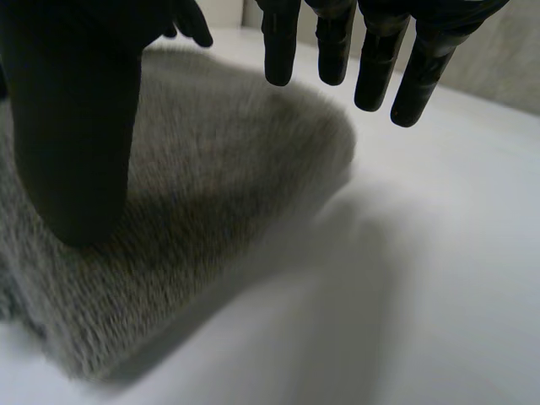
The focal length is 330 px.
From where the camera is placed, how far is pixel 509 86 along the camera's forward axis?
1.739 feet

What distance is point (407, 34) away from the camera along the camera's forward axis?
60.9 cm

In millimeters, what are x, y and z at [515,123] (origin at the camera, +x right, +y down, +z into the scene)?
(357, -109, 471)

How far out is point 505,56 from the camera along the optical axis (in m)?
0.52

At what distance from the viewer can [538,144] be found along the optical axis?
420 mm

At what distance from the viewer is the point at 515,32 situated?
0.51 metres

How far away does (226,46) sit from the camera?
2.141ft

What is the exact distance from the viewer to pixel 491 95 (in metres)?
0.55

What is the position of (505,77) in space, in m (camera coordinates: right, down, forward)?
(0.384, -0.197, 0.529)

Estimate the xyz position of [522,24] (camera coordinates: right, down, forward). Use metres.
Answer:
(0.384, -0.264, 0.496)

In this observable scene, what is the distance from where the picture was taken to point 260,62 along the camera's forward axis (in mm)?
591

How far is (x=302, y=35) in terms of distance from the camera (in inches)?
30.02
